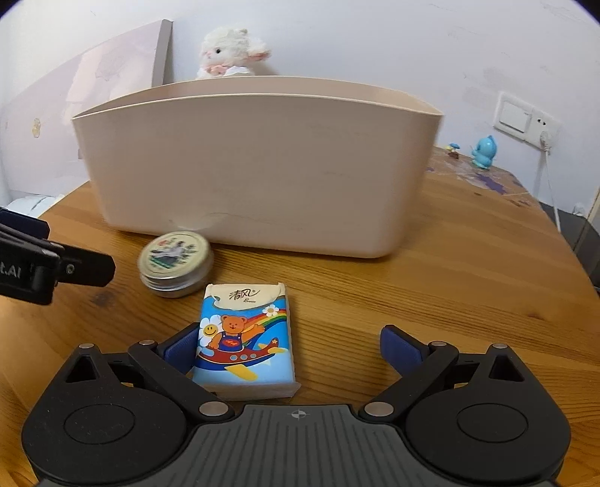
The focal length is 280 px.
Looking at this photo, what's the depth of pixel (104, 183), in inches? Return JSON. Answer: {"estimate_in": 7.1}
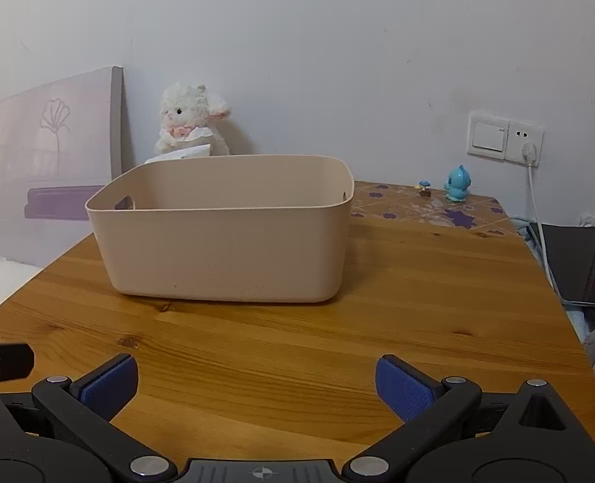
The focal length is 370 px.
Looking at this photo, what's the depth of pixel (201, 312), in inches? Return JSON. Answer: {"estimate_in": 15.3}
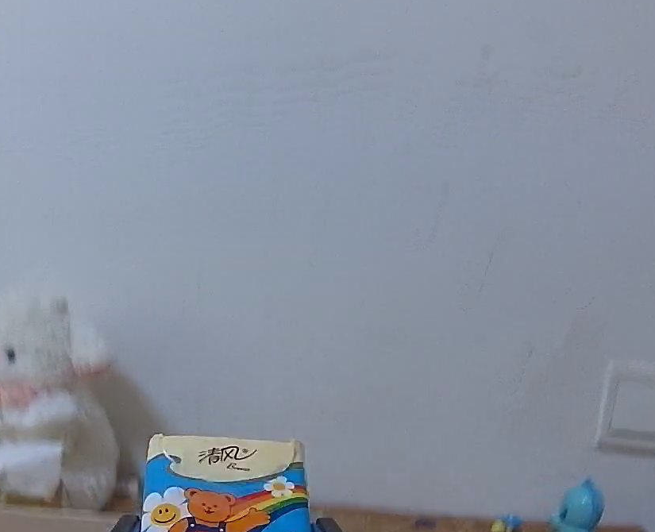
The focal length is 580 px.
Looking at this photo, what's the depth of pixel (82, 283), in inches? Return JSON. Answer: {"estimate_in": 23.6}
